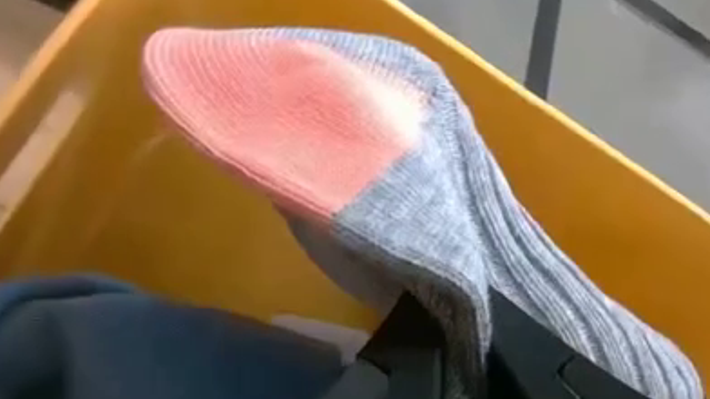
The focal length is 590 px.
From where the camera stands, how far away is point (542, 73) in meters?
1.429

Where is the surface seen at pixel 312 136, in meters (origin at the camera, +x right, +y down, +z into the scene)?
(-0.006, -0.010, 0.093)

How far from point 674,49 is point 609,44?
11.58 inches

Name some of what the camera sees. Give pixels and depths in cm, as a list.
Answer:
- blue-grey cloth [98, 354]: 12.2 cm

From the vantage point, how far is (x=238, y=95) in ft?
0.315

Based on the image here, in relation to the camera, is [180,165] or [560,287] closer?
[560,287]

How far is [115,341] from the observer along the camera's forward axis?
0.124 metres

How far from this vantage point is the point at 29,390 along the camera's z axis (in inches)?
4.80

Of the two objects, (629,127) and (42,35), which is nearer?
(42,35)

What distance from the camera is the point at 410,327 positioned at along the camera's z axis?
8.2 centimetres

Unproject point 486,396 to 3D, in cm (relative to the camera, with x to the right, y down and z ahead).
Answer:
(1.7, 2.6, 7.6)

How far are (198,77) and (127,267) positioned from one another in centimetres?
10.5

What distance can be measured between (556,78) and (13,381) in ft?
4.831

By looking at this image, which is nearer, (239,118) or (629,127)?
(239,118)

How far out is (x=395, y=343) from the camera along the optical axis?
7.7cm

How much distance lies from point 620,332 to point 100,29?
12.4cm

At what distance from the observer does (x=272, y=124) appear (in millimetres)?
94

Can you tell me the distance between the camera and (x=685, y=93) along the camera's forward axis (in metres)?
1.660
